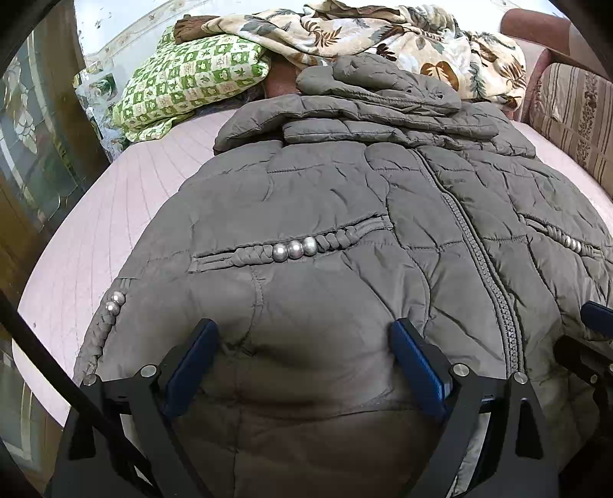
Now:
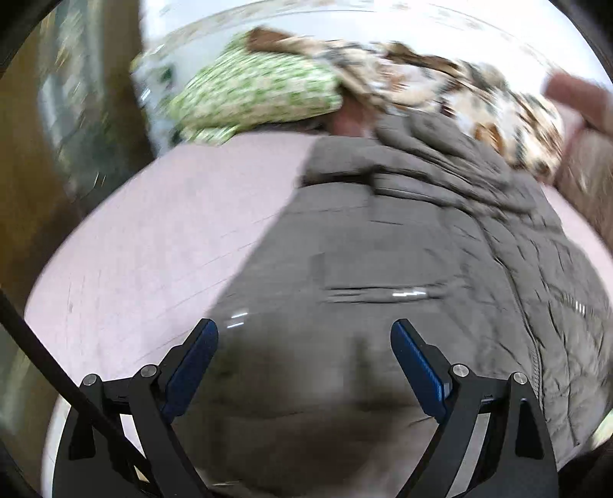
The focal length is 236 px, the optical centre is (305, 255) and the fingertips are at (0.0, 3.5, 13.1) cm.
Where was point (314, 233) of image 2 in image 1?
[200, 199]
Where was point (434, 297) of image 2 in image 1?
[335, 249]
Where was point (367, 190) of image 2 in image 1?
[278, 144]
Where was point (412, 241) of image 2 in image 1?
[314, 184]
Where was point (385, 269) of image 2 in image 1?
[270, 221]
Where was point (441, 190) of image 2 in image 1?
[366, 124]
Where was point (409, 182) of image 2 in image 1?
[323, 123]
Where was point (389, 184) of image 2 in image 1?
[296, 130]
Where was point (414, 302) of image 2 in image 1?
[306, 258]
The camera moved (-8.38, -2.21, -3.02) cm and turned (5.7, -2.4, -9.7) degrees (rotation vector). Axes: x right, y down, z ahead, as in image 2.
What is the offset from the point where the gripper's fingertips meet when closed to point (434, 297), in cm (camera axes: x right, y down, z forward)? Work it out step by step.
Same point in image 1: (335, 249)
Lens distortion: too large to triangulate
Estimated depth: about 17.1 cm
Right of the camera: about 10.6 cm
Down from the camera: about 3.5 cm
Offset = (right, down, depth) - fingertips = (10.6, 3.5, 17.1) - (0.0, 3.5, 13.1) = (10.6, 0.0, 4.0) cm
If I closed now, would that point be between the fingertips? no
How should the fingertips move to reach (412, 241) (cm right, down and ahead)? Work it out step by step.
Same point in image 1: (314, 184)
Lens distortion: too large to triangulate
Estimated depth: about 21.8 cm
Right of the camera: about 10.7 cm
Down from the camera: about -1.4 cm
Offset = (right, down, depth) - fingertips = (10.7, -1.4, 21.8) - (0.0, 3.5, 13.1) = (10.7, -4.9, 8.7) cm
If I closed now, would that point be between the fingertips? no
